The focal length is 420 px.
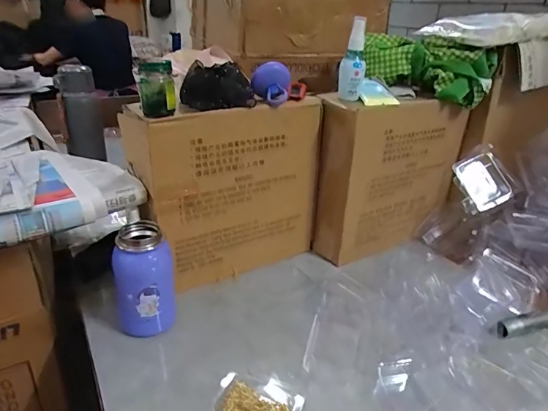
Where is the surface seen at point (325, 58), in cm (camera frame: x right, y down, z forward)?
(10.7, -30.8, 87.3)

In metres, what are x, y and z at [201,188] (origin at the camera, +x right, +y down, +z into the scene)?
(-0.105, -0.025, 0.603)

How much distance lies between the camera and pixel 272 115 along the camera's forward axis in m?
0.621

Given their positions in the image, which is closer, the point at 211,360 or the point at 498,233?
the point at 211,360

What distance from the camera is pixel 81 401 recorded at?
831 mm

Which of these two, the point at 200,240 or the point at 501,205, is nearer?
the point at 200,240

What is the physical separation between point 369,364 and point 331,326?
0.252 feet

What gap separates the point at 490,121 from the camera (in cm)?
75.6

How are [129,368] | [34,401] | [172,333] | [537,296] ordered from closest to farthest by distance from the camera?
[129,368]
[172,333]
[537,296]
[34,401]

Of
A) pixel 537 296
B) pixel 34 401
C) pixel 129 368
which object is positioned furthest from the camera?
pixel 34 401

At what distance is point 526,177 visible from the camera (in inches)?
32.35

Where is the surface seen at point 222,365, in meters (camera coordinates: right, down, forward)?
(-0.064, 0.198, 0.517)

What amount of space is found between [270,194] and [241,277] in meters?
0.148

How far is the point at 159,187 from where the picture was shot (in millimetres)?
581

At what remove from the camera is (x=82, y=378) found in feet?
2.746

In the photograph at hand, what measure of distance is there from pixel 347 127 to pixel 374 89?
0.095 metres

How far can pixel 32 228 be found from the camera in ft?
1.617

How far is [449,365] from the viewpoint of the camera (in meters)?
0.521

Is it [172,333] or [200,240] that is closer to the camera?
[172,333]

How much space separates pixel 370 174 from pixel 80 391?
27.88 inches

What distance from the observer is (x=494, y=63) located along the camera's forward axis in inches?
27.14

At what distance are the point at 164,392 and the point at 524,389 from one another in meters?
0.427

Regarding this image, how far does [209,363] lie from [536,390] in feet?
1.296
